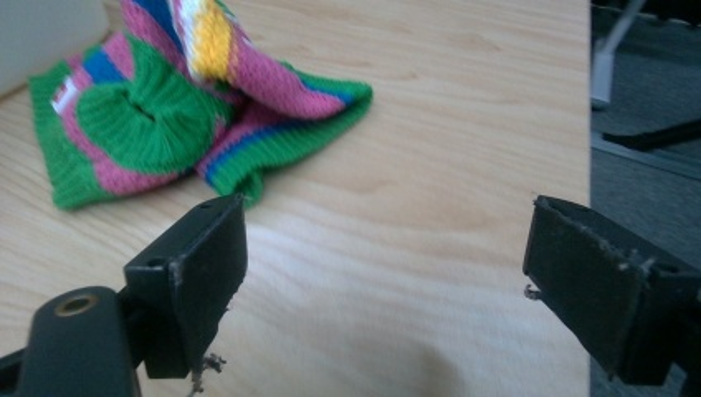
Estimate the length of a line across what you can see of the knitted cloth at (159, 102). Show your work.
True span ≈ 18.7 cm
Opposite edges: (34, 105), (371, 99)
Span in pixels = √((371 − 34)² + (105 − 99)²) = 337 px
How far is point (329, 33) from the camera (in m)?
0.273
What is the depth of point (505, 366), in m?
0.126
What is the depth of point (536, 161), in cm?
19.2
